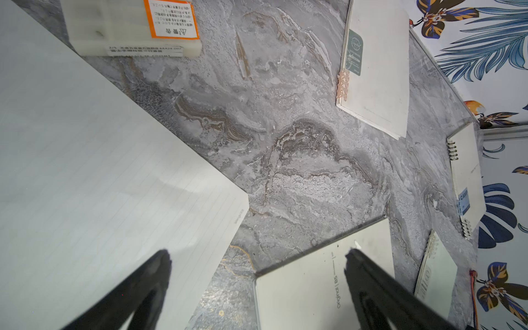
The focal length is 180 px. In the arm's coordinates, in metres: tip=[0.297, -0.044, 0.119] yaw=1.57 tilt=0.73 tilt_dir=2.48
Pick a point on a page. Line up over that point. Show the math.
Page: at (110, 193)
Going straight down, the gripper lands at: (209, 216)
Error right in the image ≈ -0.083 m
Error up in the image ≈ 0.026 m
Image right, in the arm's axes = (cos(yaw), sin(yaw)) = (cos(1.57), sin(1.57)) = (0.001, 1.000)
Image up, in the arm's axes = (-sin(yaw), cos(yaw)) = (-1.000, 0.001)
Move = error right × image right + error up × image up = -0.083 × (0.001, 1.000) + 0.026 × (-1.000, 0.001) = (-0.026, -0.083) m
New position = tip + move = (0.297, -0.044) + (-0.026, -0.083) = (0.271, -0.127) m
Distance to move = √((-0.026)² + (-0.083)²) = 0.087 m
Lined up to begin with (within 0.02 m)? 0.087 ≥ 0.02, so no
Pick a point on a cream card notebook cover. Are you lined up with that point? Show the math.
Cream card notebook cover: at (373, 84)
Going straight down, the gripper lands at: (209, 216)
Error right in the image ≈ 0.277 m
Error up in the image ≈ 0.186 m
Image right, in the arm's axes = (cos(yaw), sin(yaw)) = (cos(1.57), sin(1.57)) = (0.001, 1.000)
Image up, in the arm's axes = (-sin(yaw), cos(yaw)) = (-1.000, 0.001)
Move = error right × image right + error up × image up = 0.277 × (0.001, 1.000) + 0.186 × (-1.000, 0.001) = (-0.186, 0.277) m
New position = tip + move = (0.297, -0.044) + (-0.186, 0.277) = (0.111, 0.233) m
Distance to move = √((-0.186)² + 0.277²) = 0.334 m
Lined up (within 0.02 m)? 0.334 ≥ 0.02, so no
